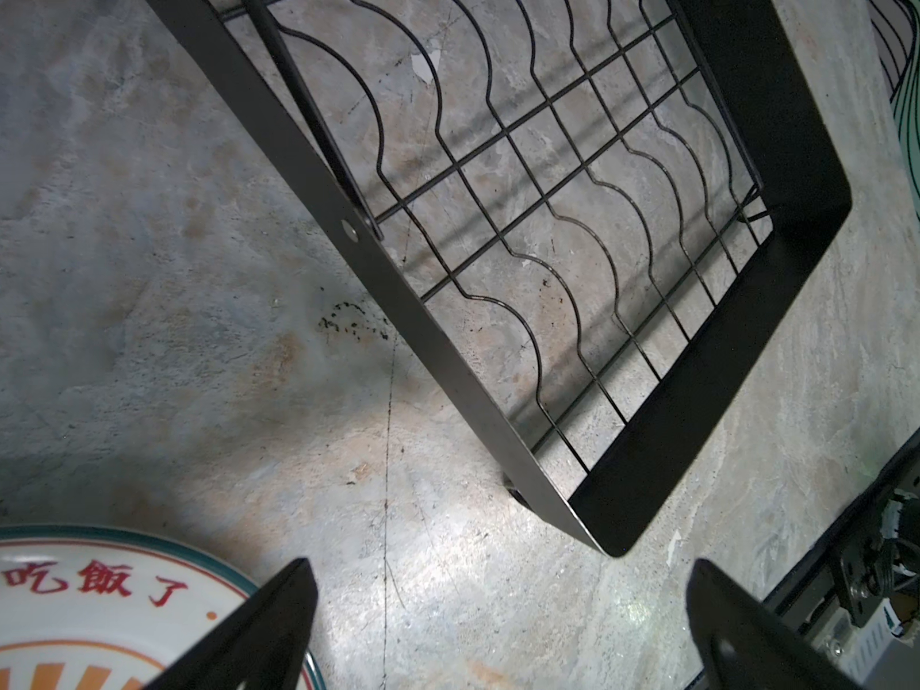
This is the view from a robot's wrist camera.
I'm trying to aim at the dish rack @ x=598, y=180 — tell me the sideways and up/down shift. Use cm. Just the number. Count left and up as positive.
[-6.0, 6.9]
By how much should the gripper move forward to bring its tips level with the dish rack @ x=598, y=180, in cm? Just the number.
19.2
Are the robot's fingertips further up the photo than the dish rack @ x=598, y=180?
no
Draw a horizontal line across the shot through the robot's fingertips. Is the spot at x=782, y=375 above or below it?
above
